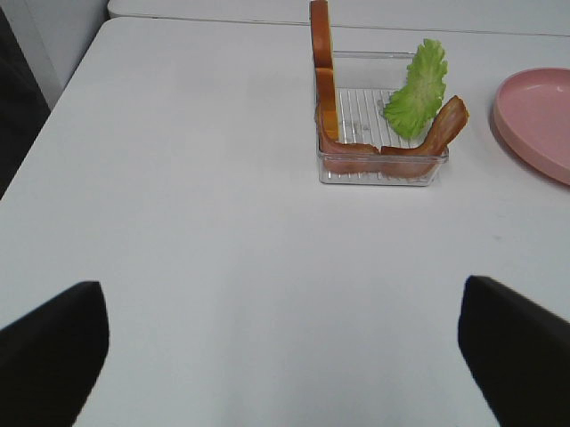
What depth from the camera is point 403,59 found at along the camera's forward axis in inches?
22.14

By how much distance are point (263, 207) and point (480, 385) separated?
0.350 m

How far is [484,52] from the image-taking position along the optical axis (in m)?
0.657

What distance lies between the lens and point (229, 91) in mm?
578

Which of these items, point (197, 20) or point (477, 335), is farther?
point (197, 20)

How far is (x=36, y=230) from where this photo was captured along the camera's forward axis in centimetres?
42.4

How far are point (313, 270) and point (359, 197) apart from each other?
10.7 cm

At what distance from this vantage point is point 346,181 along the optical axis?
0.478m

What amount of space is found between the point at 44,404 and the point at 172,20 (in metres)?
0.685

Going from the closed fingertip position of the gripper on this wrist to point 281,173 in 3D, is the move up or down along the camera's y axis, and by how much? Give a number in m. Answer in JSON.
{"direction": "up", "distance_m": 0.055}

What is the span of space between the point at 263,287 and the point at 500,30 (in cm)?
58.4

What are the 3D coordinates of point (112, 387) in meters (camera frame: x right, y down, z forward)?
(-0.128, 0.146, 0.334)

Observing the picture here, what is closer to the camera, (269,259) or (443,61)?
(269,259)

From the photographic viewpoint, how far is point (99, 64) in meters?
0.606

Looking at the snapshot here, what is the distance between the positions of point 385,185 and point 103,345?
398 mm

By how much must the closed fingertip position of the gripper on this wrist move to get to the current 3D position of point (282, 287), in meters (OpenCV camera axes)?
(0.000, 0.052, 0.272)

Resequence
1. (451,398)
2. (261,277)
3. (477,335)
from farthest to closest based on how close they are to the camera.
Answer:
1. (261,277)
2. (451,398)
3. (477,335)

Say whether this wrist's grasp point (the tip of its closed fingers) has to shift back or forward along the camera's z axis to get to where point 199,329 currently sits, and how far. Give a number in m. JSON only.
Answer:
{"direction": "forward", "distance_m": 0.244}

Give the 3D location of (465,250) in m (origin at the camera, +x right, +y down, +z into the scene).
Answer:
(0.176, 0.055, 0.428)

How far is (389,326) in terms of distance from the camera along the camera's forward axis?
1.223 ft

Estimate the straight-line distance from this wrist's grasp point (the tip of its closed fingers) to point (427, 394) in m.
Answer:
0.272

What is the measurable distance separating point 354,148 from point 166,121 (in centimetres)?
23.0

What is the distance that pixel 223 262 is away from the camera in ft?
1.337

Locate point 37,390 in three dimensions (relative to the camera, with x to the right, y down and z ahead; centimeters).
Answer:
(-4.9, 3.9, 8.9)

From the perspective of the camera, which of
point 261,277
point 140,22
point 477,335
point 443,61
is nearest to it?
point 477,335

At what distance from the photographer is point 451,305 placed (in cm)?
38.8

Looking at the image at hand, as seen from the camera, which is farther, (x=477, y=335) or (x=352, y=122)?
(x=352, y=122)
